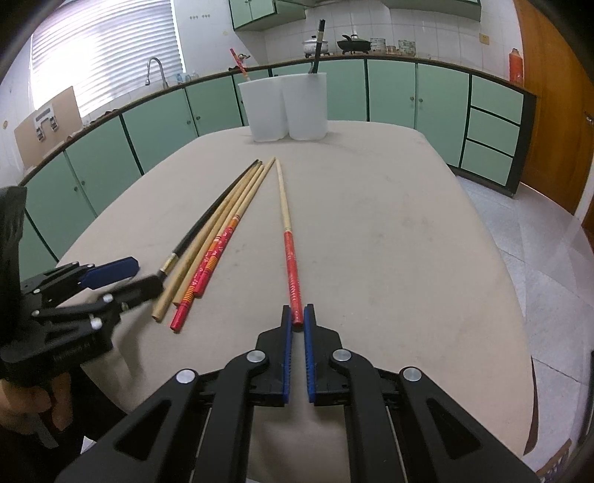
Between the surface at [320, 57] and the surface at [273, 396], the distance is 1990 mm.
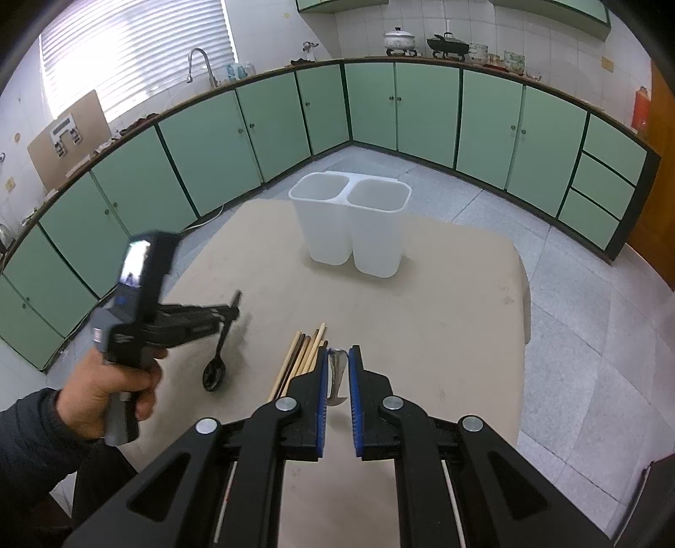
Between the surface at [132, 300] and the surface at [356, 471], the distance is 263 mm.
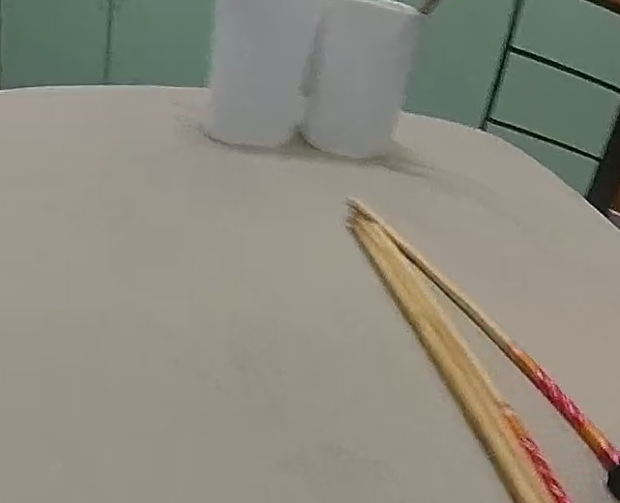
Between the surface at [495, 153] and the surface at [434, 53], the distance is 1221 mm.
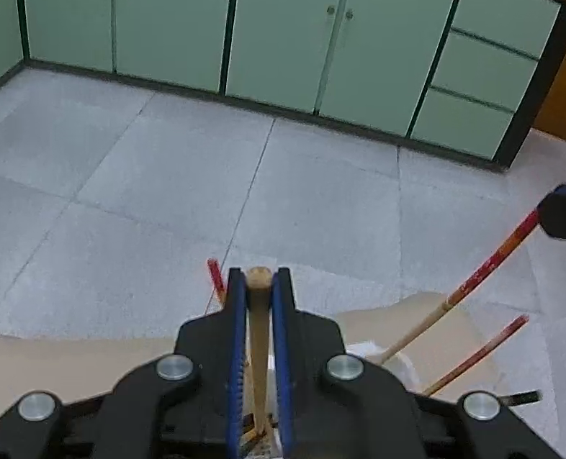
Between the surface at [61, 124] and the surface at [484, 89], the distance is 1558 mm.
